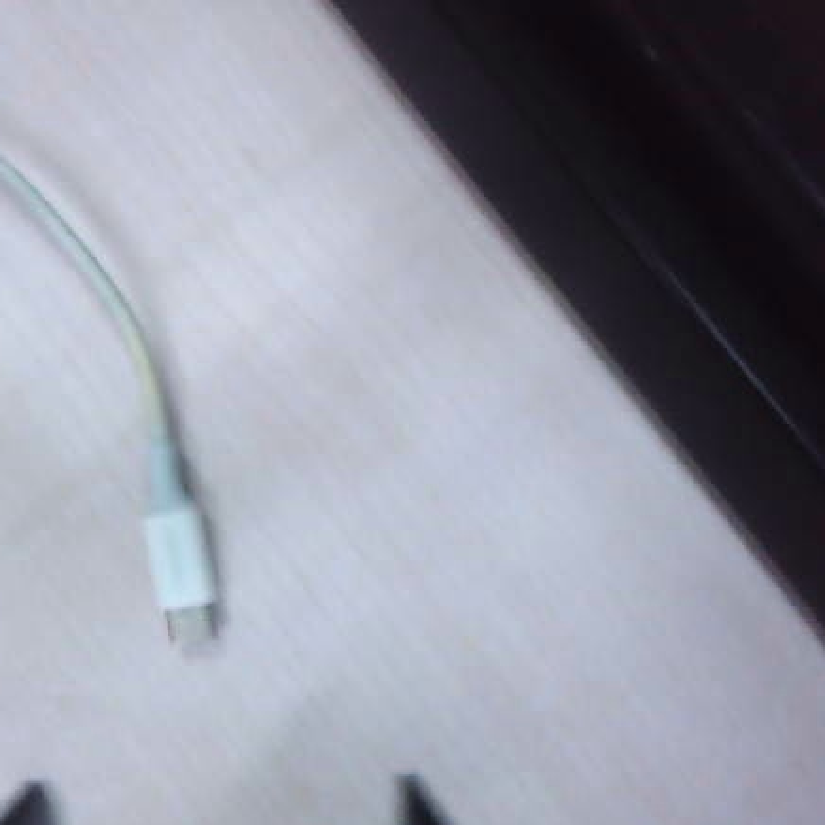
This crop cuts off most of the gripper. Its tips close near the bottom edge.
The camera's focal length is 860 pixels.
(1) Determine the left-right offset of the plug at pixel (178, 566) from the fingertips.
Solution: Looks like 1.6 cm to the left.
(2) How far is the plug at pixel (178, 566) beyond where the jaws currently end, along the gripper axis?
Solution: About 5.5 cm.
